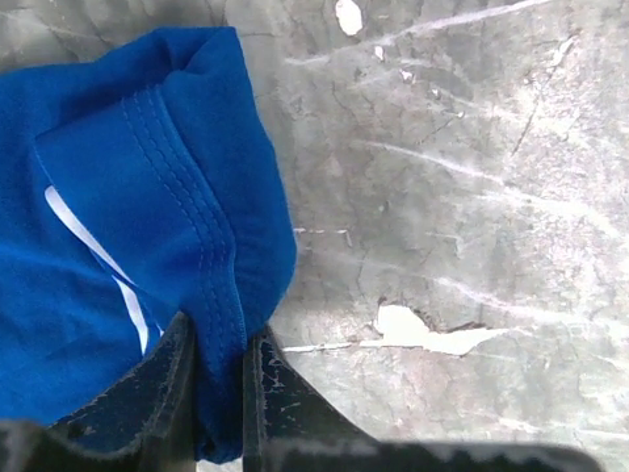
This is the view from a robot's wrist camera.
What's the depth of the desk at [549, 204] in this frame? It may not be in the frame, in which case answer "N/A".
5.6 in
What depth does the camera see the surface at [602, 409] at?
6.5 in
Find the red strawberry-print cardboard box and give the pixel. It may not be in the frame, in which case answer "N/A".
N/A
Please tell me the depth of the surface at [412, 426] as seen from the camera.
6.7 in
